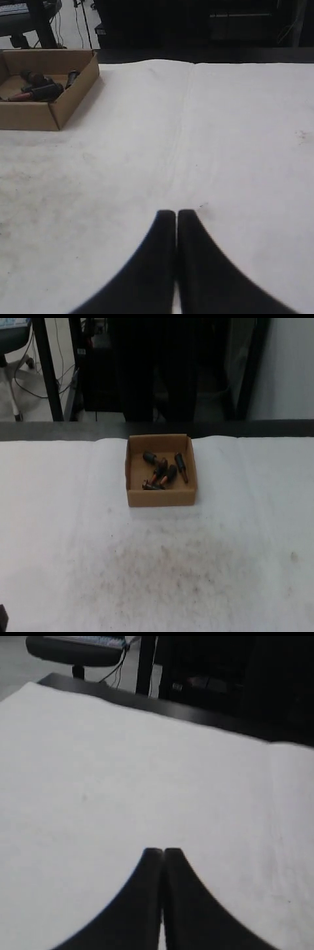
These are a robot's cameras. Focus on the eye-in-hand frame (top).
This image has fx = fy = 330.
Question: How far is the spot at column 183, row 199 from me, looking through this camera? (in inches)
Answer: 11.9 inches

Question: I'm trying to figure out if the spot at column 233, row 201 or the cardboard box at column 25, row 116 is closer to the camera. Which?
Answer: the spot at column 233, row 201

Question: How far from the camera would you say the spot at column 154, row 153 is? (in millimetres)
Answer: 354 millimetres

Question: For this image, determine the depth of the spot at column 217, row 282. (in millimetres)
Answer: 73 millimetres

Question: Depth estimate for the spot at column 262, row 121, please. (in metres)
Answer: 0.374 metres

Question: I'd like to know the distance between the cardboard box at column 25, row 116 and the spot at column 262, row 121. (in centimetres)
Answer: 27.7 centimetres

